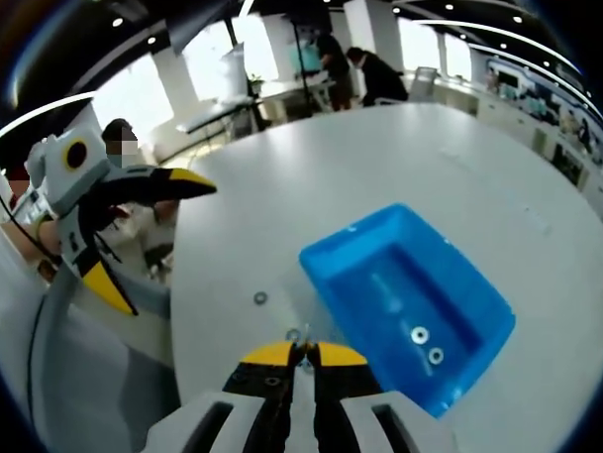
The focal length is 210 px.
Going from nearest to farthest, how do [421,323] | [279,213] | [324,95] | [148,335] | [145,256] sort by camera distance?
1. [421,323]
2. [148,335]
3. [279,213]
4. [145,256]
5. [324,95]

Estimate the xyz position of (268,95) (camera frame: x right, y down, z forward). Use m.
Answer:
(-0.319, -1.287, 1.760)

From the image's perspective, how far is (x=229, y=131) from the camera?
6.581 feet

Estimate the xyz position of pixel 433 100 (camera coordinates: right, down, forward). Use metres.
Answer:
(1.056, -1.044, 1.234)

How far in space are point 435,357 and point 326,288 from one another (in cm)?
12.2

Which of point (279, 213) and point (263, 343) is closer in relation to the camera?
point (263, 343)

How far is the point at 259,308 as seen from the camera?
0.206m

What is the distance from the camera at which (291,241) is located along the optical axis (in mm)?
268

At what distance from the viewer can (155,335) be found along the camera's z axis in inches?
7.63

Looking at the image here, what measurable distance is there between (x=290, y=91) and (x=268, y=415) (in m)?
2.218

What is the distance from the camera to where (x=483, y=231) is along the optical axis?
21.5cm

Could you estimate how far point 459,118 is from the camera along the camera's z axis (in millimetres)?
596

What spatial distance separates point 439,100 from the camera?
226.8 cm

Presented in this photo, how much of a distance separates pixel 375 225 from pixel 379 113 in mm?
637

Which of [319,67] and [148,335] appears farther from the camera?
[319,67]

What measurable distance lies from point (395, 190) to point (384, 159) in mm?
114

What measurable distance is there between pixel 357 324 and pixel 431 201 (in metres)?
0.220

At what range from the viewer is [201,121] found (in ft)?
2.076

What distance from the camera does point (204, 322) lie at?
0.202m

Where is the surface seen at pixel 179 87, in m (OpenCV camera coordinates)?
(-2.209, -2.578, 2.745)

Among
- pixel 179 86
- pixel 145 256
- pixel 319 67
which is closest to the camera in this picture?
pixel 145 256

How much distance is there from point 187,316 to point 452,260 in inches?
11.43

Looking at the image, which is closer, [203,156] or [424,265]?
[424,265]
